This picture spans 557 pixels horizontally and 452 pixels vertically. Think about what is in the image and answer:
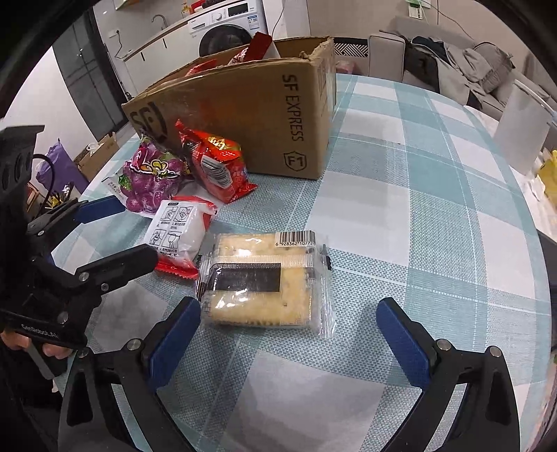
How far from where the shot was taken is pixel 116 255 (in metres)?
0.086

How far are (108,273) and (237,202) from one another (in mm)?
124

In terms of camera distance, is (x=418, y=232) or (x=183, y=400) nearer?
(x=183, y=400)

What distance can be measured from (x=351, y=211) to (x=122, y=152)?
1.478ft

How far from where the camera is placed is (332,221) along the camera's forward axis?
15.9cm

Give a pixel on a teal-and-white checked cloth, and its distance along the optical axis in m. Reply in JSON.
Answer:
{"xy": [400, 209], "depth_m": 0.158}

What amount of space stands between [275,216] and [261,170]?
0.173 ft

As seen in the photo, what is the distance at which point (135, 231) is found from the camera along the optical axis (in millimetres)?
183

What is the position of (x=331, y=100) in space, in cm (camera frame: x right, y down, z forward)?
(4.8, -15.5, 19.6)

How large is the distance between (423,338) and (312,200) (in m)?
0.132

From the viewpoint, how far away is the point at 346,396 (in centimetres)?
9.6

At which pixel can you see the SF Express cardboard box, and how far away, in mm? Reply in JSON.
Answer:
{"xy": [244, 115], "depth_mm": 138}

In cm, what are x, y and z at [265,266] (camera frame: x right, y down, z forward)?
(-1.3, 1.5, 12.2)

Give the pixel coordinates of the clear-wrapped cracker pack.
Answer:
(261,283)

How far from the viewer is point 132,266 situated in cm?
9.5

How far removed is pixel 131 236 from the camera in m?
0.181

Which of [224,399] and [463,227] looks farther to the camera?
[463,227]

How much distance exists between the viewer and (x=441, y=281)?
0.122 m

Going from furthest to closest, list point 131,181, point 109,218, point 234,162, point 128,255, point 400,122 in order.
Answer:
point 400,122, point 109,218, point 131,181, point 234,162, point 128,255

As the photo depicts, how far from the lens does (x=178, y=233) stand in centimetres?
13.1
